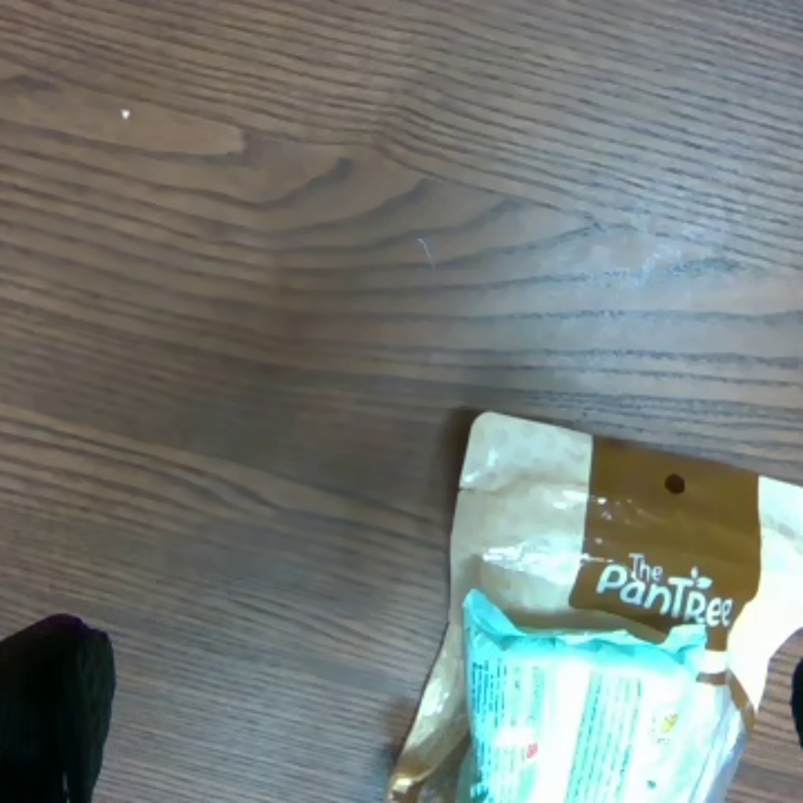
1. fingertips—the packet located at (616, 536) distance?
160 millimetres.
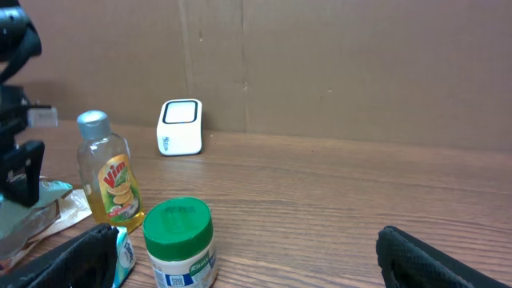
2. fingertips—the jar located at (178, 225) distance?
172 millimetres.
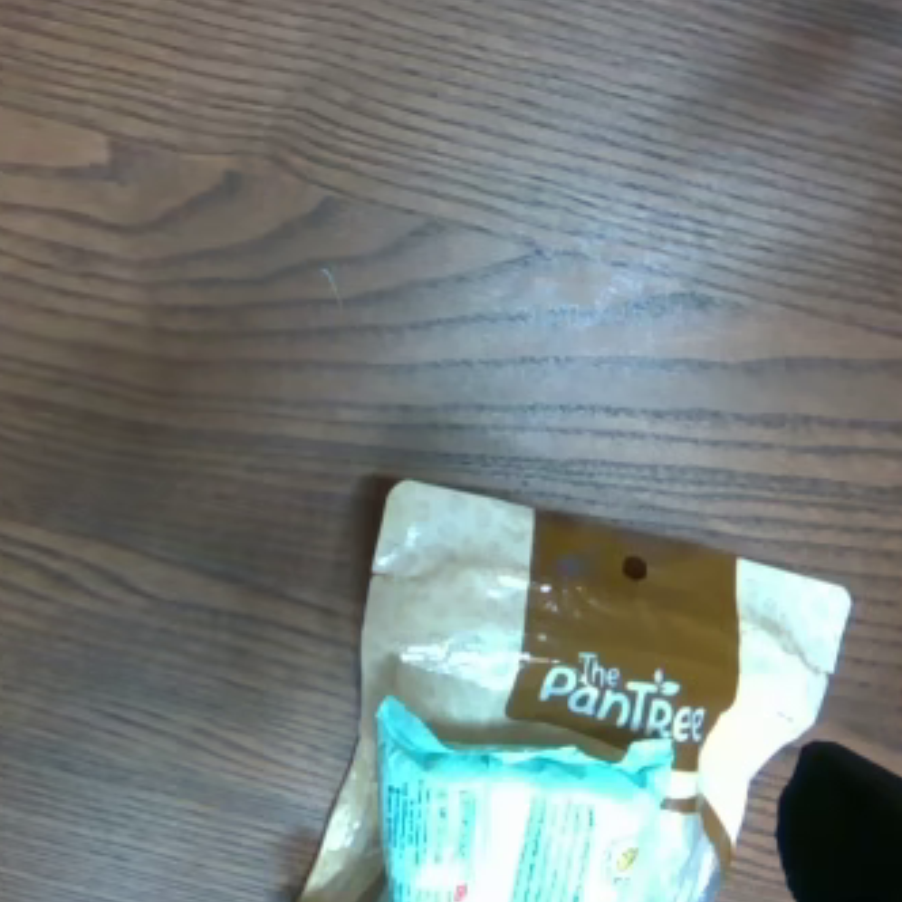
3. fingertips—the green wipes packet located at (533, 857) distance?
159 millimetres.
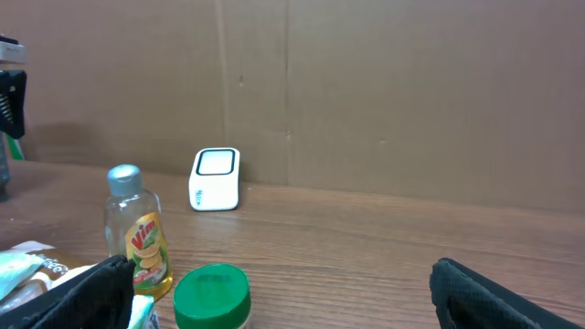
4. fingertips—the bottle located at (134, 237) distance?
280 millimetres.
